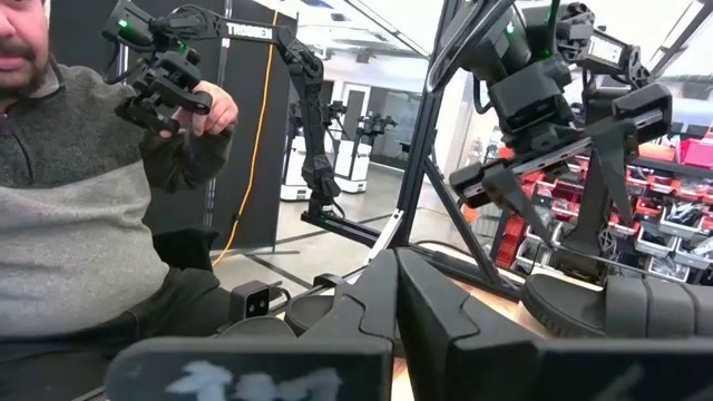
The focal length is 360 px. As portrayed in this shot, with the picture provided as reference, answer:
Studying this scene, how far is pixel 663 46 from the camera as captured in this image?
298.2 cm

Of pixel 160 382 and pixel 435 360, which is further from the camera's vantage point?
pixel 435 360

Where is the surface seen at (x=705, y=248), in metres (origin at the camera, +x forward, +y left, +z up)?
(1.564, -1.532, -0.211)

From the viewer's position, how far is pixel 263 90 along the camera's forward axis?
2.130 meters

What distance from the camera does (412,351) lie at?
0.271 feet

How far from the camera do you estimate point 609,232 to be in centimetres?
59.9

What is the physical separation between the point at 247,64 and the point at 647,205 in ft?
6.993

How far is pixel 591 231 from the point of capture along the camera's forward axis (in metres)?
0.611

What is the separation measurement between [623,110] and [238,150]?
6.646ft

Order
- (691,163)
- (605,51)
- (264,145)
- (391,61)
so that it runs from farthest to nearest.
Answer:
1. (391,61)
2. (264,145)
3. (691,163)
4. (605,51)

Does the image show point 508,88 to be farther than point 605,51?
No

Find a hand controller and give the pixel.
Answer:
(168, 78)

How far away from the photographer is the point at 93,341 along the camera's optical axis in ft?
2.036

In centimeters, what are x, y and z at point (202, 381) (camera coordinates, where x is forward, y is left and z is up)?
(3.5, 1.5, -1.8)

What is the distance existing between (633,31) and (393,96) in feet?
8.007

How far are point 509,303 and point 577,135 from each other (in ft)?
1.449

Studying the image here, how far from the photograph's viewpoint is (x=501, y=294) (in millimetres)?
678

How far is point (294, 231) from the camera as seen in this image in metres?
2.959
